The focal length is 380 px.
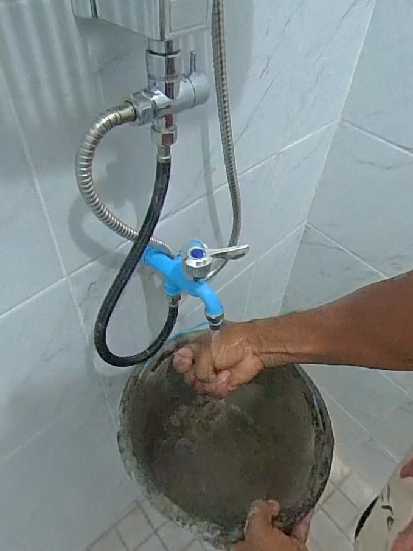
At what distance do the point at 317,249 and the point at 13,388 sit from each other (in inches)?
25.13

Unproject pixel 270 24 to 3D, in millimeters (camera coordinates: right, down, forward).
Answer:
(69, -270, 408)

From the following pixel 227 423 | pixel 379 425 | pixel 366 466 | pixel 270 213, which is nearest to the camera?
pixel 227 423

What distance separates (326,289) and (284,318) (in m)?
0.426

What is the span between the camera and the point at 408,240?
0.678 metres

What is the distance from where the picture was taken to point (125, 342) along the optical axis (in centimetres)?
57.4

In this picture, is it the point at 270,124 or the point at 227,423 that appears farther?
the point at 227,423

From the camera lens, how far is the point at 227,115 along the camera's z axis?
0.433m

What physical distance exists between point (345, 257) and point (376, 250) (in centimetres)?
6.7

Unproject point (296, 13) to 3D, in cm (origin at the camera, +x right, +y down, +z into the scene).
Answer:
(10.2, -29.6, 43.0)

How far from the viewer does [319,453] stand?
46.5 cm

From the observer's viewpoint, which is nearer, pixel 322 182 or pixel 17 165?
pixel 17 165

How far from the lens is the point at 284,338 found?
1.525 feet

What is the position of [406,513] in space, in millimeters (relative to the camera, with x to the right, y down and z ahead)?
(165, 196, 316)

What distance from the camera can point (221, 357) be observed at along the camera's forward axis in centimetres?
48.8

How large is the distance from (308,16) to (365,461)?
1056 mm

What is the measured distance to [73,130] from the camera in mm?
320

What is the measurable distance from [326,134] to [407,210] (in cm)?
19.0

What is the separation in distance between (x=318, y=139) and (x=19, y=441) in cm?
64.8

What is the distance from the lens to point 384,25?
54.5 cm

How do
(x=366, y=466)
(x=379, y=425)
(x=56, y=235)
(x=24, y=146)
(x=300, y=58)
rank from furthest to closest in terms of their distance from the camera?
(x=366, y=466)
(x=379, y=425)
(x=300, y=58)
(x=56, y=235)
(x=24, y=146)

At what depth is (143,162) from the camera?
364 millimetres

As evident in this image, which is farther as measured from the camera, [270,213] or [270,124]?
[270,213]
